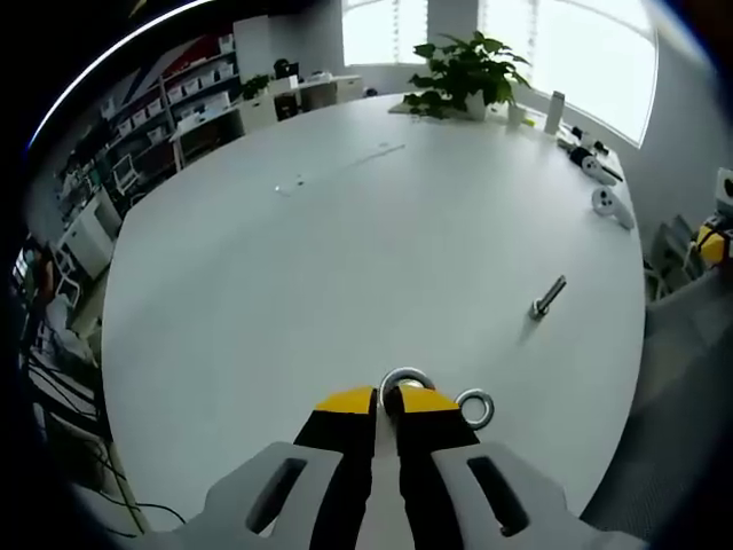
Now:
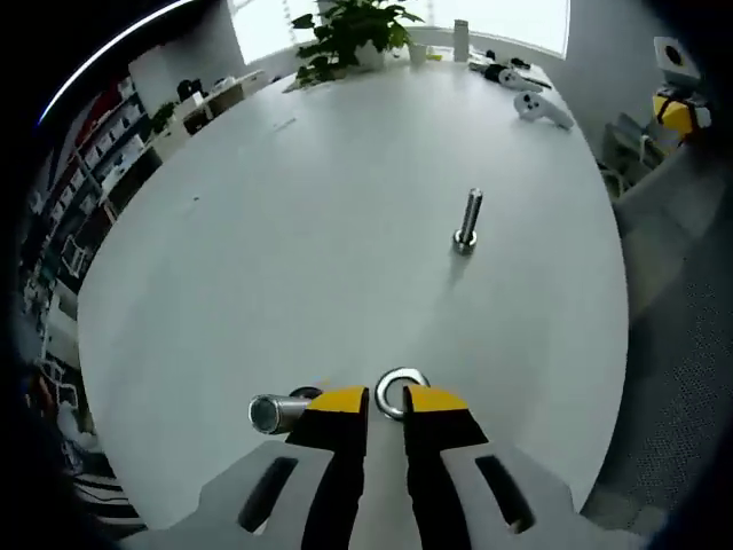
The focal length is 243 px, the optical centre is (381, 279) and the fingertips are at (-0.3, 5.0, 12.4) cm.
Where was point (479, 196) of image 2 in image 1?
[564, 281]
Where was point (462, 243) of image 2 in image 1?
[537, 310]
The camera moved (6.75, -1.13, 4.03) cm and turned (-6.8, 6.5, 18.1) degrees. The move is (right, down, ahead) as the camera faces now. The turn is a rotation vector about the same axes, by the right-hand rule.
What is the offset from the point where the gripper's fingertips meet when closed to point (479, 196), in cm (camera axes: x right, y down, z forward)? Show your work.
In image 1: (564, 281)
Lens distortion: too large to triangulate
Estimated depth ≈ 14.3 cm
Right of the camera ≈ 6.4 cm
Down from the camera ≈ -5.4 cm
Offset = (right, down, depth) - fingertips = (6.4, -5.4, 14.3) - (-0.3, 5.0, 12.4) = (6.7, -10.4, 1.9) cm
Is that point where the fingertips would close? no
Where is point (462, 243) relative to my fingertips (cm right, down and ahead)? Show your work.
In image 1: (537, 310)
Lens distortion: too large to triangulate
Estimated depth ≈ 18.3 cm
Right of the camera ≈ 6.4 cm
Down from the camera ≈ -2.8 cm
Offset = (right, down, depth) - fingertips = (6.4, -2.8, 18.3) - (-0.3, 5.0, 12.4) = (6.7, -7.8, 5.9) cm
Is that point where the fingertips would close? no
